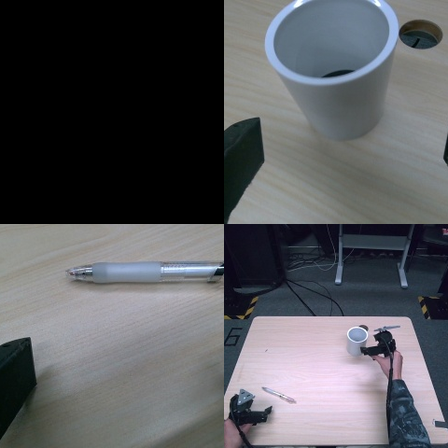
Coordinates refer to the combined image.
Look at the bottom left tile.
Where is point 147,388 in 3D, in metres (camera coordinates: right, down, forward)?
(0.017, 0.025, 0.097)

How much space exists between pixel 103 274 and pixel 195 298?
0.06m

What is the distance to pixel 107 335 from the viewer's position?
110mm

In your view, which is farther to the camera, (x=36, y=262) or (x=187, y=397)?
(x=36, y=262)

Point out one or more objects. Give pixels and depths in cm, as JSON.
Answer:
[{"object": "grey grip", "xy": [129, 273], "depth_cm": 11.8}]

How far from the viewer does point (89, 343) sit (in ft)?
0.36

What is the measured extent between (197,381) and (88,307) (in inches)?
2.78

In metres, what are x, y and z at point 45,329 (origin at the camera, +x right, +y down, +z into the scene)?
(-0.037, -0.004, 0.113)

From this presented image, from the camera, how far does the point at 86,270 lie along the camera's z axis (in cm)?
12.0

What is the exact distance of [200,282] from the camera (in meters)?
0.12

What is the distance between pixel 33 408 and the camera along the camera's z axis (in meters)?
0.09

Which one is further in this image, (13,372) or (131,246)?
(131,246)

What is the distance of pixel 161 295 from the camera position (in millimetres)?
121

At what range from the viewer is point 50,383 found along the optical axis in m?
0.10

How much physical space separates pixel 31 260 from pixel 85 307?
55mm

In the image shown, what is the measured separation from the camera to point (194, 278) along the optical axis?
0.12m

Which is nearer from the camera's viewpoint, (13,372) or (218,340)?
(13,372)

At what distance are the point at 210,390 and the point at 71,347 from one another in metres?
0.07
